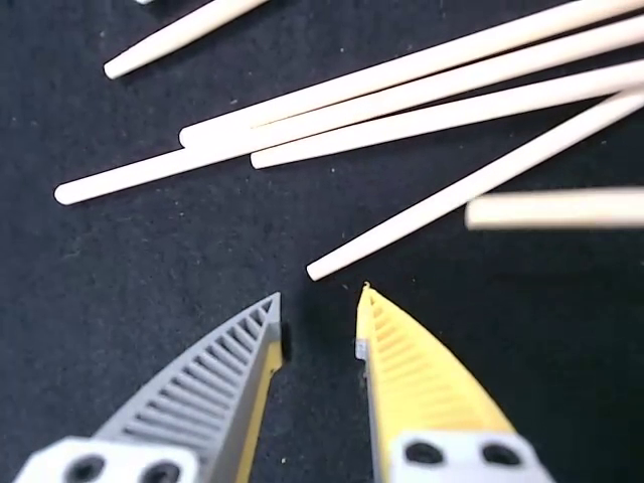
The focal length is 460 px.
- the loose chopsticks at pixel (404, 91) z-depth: 116 mm
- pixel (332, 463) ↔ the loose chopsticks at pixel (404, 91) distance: 105 mm
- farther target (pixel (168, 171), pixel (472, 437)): Pixel (168, 171)
